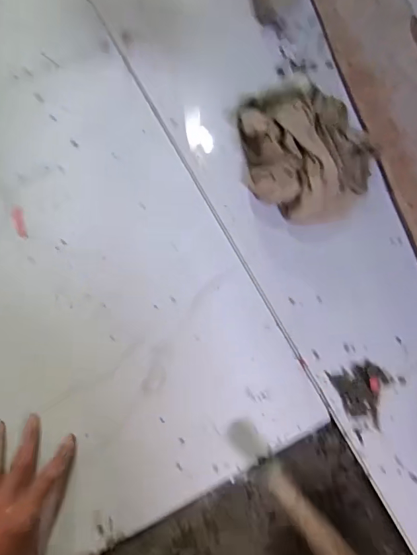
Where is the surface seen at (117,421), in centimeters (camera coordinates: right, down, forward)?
(-10.0, 15.8, 47.2)

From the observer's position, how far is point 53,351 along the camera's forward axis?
0.50 meters

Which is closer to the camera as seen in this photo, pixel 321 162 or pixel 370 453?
pixel 370 453

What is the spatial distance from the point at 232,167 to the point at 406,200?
23.0cm

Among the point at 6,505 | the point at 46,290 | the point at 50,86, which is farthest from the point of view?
the point at 50,86

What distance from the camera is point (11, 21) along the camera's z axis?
0.66m

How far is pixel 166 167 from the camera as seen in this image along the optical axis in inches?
22.75

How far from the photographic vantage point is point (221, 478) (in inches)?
17.91

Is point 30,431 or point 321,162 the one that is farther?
point 321,162

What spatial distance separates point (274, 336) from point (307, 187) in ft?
0.61

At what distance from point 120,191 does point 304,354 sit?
31.2 centimetres

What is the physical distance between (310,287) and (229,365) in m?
0.14

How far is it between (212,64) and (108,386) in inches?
18.90

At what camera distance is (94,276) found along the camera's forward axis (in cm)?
52.8

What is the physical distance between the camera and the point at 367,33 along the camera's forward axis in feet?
2.12

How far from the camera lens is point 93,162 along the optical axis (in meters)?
0.58

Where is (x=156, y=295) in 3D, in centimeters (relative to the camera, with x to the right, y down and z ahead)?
(-6.3, 2.3, 52.5)

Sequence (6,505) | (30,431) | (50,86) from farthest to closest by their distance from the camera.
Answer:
(50,86) → (30,431) → (6,505)

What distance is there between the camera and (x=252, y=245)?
0.54 meters

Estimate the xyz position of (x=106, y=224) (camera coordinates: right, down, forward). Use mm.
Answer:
(-131, -68, 558)

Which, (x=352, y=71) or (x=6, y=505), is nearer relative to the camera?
(x=6, y=505)

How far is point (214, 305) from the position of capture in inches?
20.45

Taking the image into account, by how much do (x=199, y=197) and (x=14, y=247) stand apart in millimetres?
238
